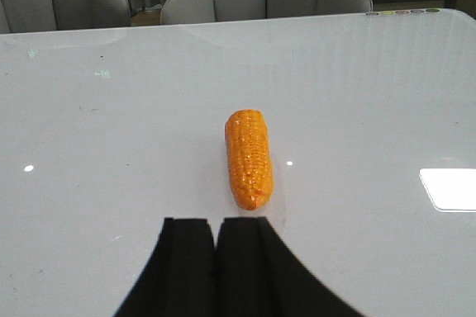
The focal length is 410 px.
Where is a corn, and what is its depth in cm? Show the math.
Location: (249, 158)
Edges: (227, 162), (270, 157)
Span in pixels = √((270 - 227)² + (162 - 157)²) = 43 px
Physical span ≈ 3.9 cm
Depth = focal length × physical span / span in pixels = 410 × 3.9 / 43 = 37.2 cm
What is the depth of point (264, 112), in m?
0.517
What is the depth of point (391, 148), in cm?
42.7
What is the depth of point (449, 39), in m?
0.676
